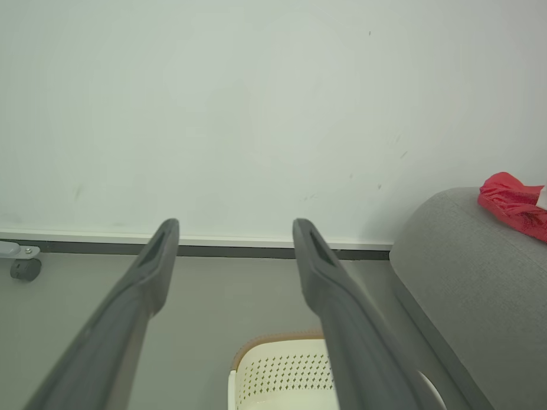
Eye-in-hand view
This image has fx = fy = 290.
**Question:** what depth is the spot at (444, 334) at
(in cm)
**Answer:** Estimated at 57.8 cm.

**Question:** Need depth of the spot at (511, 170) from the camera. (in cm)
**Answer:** Close to 84.2 cm.

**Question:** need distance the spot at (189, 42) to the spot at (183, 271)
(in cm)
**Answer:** I'd say 52.2 cm.

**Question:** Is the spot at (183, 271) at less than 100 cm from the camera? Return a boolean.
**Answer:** True

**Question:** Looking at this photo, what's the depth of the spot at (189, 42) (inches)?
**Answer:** It's roughly 20.7 in from the lens.

